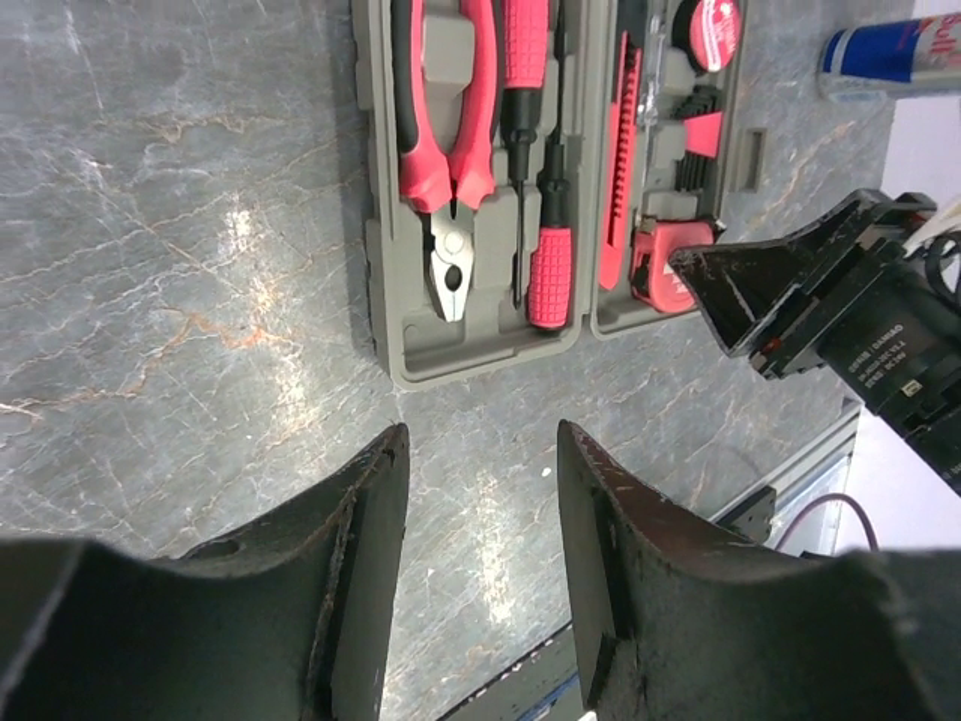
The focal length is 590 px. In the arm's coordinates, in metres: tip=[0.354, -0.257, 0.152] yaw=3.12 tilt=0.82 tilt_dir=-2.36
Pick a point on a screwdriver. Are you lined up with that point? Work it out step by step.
Screwdriver: at (529, 63)
Where the gripper would land if lowered straight down: (289, 328)
Gap right in the image ≈ 0.111 m
Gap up in the image ≈ 0.112 m
Image right, in the arm's axes = (cos(yaw), sin(yaw)) = (cos(3.12), sin(3.12)) = (-1.000, 0.022)
Image up, in the arm's axes = (-sin(yaw), cos(yaw)) = (-0.022, -1.000)
Move = gap right * image right + gap up * image up = 0.111 * (-1.000, 0.022) + 0.112 * (-0.022, -1.000) = (-0.113, -0.110) m
Target = tip + move = (0.354, -0.257) + (-0.113, -0.110) = (0.241, -0.367) m
Distance to move = sqrt((-0.113)^2 + (-0.110)^2) = 0.158 m
Lined up (within 0.02 m)? 0.158 >= 0.02, so no
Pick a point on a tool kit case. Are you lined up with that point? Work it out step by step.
Tool kit case: at (655, 153)
Where the gripper would land if lowered straight down: (289, 328)
Gap right in the image ≈ 0.215 m
Gap up in the image ≈ 0.076 m
Image right, in the arm's axes = (cos(yaw), sin(yaw)) = (cos(3.12), sin(3.12)) = (-1.000, 0.022)
Image up, in the arm's axes = (-sin(yaw), cos(yaw)) = (-0.022, -1.000)
Move = gap right * image right + gap up * image up = 0.215 * (-1.000, 0.022) + 0.076 * (-0.022, -1.000) = (-0.217, -0.071) m
Target = tip + move = (0.354, -0.257) + (-0.217, -0.071) = (0.137, -0.328) m
Distance to move = sqrt((-0.217)^2 + (-0.071)^2) = 0.228 m
Lined up (within 0.02 m)? 0.228 >= 0.02, so no
